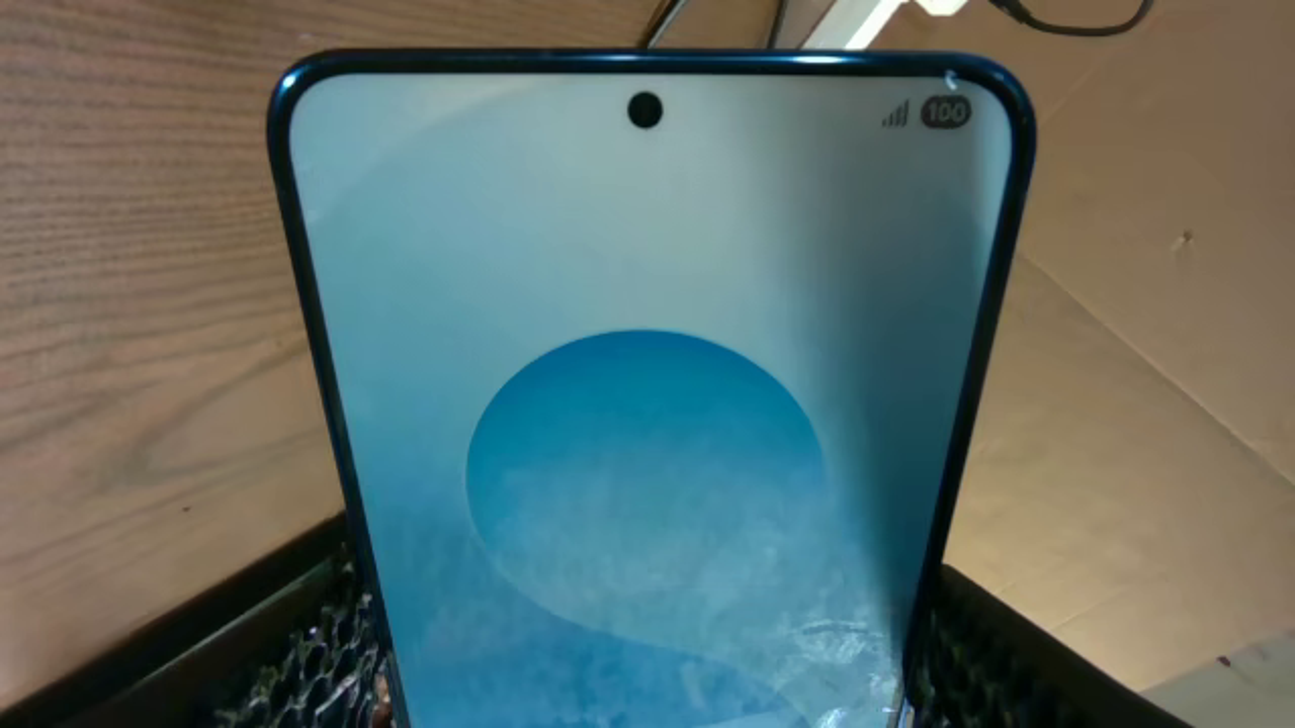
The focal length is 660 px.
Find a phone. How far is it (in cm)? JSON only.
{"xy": [654, 255], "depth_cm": 6.9}
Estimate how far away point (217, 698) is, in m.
0.060
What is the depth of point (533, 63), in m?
0.063
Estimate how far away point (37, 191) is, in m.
0.123
